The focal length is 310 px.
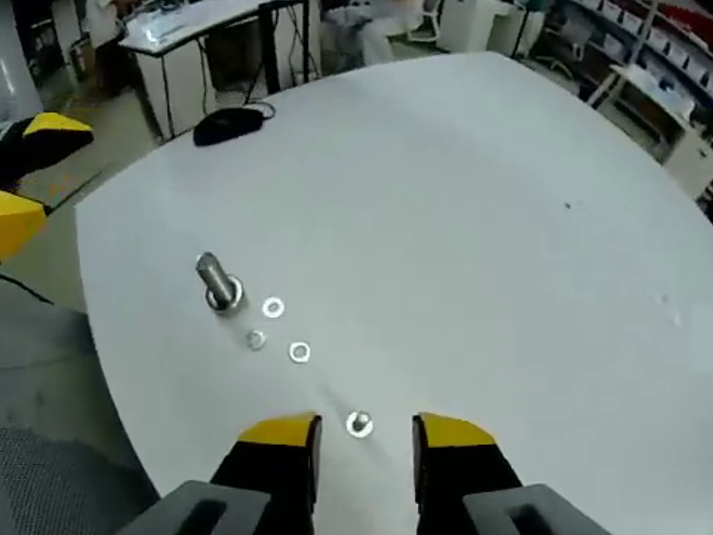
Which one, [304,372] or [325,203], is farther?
[325,203]

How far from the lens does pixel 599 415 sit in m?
0.220

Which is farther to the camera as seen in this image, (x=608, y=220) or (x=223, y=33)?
(x=223, y=33)

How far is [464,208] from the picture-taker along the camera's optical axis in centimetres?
35.5

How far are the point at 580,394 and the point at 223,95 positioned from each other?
2.537m

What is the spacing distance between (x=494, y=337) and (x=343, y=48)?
2284 mm

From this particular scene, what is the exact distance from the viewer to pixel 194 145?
41.2 cm

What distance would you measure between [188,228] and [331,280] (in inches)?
7.11

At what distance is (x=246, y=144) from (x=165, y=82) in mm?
552

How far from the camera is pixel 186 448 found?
0.201 meters

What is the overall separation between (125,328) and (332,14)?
7.439 feet

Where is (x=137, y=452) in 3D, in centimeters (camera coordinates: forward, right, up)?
(19.0, -19.5, -16.1)

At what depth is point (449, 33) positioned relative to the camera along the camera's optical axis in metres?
2.592

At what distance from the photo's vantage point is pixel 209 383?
23.4cm

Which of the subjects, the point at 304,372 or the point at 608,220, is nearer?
the point at 304,372

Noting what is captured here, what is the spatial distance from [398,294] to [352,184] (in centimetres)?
15.2

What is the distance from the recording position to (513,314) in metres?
0.281

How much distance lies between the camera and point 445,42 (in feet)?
8.883

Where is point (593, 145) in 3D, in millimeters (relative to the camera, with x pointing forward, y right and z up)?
(505, 518, 273)

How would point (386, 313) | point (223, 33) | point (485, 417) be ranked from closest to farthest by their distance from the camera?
point (485, 417) → point (386, 313) → point (223, 33)

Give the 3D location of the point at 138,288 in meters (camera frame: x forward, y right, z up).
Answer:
(0.278, -0.234, -0.020)

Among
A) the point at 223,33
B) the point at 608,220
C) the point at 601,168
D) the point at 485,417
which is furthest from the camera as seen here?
the point at 223,33

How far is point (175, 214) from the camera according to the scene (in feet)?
1.099
